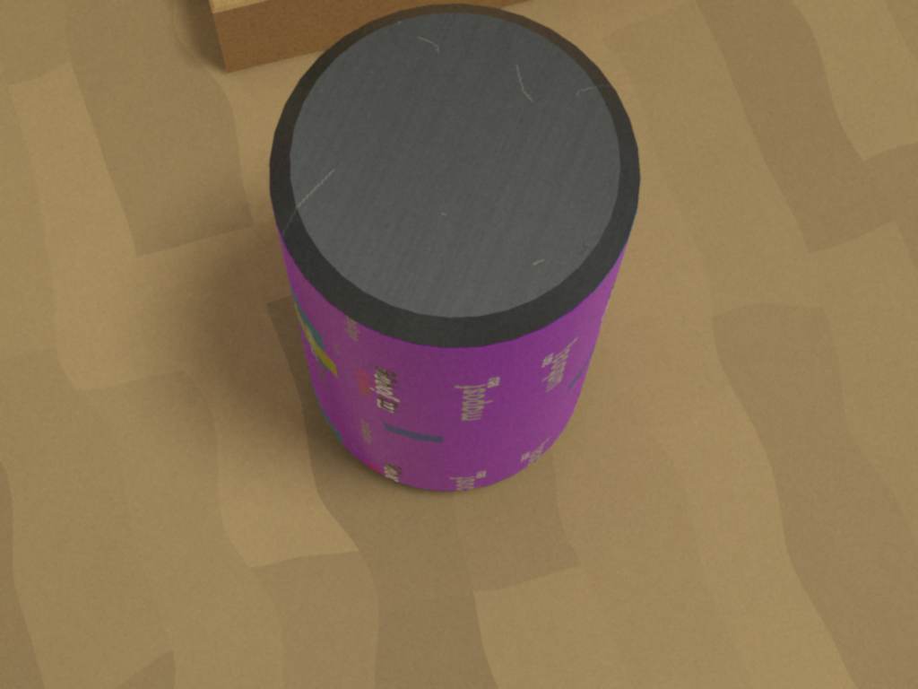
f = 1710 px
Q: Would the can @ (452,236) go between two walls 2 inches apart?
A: no
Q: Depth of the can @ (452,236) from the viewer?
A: 11.6 inches
